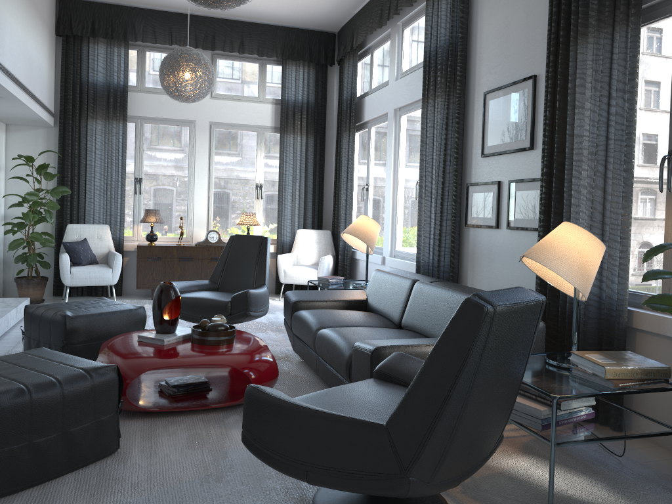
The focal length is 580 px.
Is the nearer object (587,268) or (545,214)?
(587,268)

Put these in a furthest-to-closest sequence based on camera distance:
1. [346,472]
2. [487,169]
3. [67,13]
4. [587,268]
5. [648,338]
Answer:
[67,13] > [487,169] > [648,338] > [587,268] > [346,472]

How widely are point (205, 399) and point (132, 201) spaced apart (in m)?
4.26

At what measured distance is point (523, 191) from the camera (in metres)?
3.70

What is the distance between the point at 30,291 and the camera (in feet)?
19.4

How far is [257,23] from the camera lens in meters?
6.98

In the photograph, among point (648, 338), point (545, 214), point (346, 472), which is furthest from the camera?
point (545, 214)

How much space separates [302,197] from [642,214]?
4.79m

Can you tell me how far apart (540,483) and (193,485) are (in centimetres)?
133

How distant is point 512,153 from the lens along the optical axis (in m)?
3.85

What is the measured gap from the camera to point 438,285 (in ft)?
11.2

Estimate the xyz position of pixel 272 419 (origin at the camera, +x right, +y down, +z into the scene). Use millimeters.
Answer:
(-200, 595, 1817)

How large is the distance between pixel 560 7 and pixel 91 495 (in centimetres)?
330

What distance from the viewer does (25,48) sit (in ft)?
16.4

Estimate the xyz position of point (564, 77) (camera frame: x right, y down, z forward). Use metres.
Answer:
(1.27, -0.84, 3.22)

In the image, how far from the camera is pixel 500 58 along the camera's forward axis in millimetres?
4009

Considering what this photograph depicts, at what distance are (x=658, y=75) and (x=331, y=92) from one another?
16.5 ft

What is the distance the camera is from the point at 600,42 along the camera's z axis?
116 inches

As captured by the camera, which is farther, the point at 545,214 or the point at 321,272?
the point at 321,272

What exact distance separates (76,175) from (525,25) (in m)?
4.98

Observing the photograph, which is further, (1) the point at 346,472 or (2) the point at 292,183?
(2) the point at 292,183

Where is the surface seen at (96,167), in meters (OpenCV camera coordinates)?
(-2.68, -0.69, 6.52)

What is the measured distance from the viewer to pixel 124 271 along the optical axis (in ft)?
22.2
